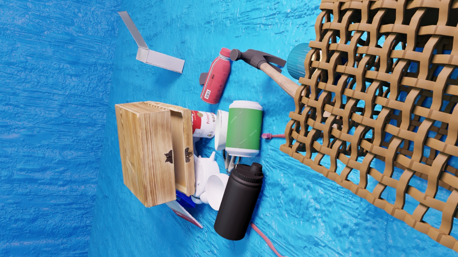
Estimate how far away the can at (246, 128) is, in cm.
84.8
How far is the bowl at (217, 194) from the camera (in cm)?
93.8
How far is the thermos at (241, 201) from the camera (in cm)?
83.5
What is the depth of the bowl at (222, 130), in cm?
93.2
